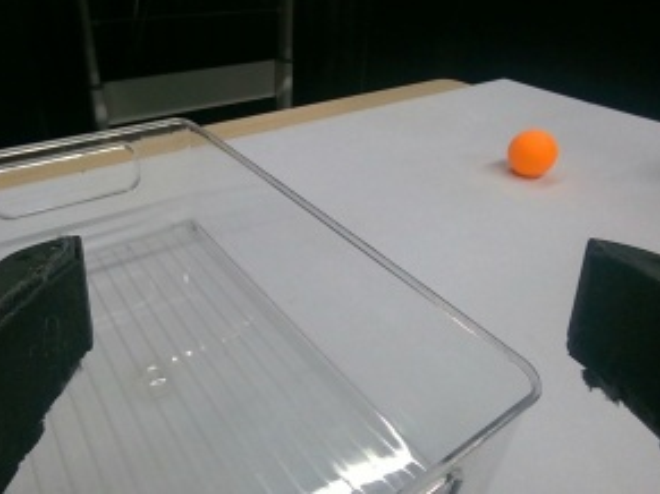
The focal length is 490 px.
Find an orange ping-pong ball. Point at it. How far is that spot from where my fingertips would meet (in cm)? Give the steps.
Where the fingertips would meet: at (327, 254), depth ≈ 11.4 cm
Orange ping-pong ball: at (531, 152), depth ≈ 42.8 cm
Forward = object depth − fingertip depth = 42.8 − 11.4 = 31.4 cm
Right of the fingertips ≈ 20.5 cm
Down from the fingertips ≈ -6.8 cm
Straight-line distance = √(forward² + right² + down²) = √(31.4² + 20.5² + (-6.8)²) = 38.1 cm
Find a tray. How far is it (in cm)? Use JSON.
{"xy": [286, 375], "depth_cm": 24.5}
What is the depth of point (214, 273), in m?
0.314
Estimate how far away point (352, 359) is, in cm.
24.9
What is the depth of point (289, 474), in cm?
20.1
